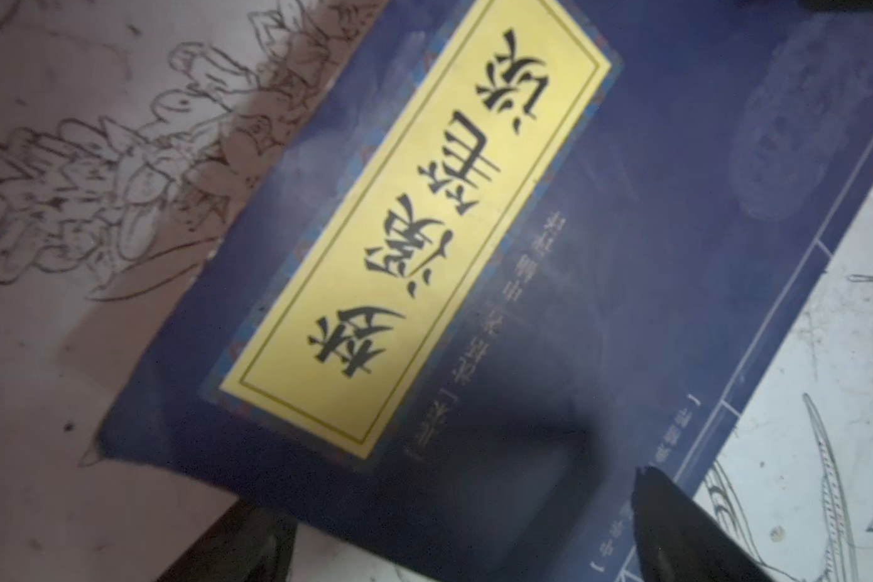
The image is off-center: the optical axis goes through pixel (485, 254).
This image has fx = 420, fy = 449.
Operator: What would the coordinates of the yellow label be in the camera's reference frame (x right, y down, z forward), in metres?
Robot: [-0.025, 0.020, 0.080]
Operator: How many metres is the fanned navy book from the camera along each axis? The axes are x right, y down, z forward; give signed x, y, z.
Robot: [0.006, 0.010, 0.088]
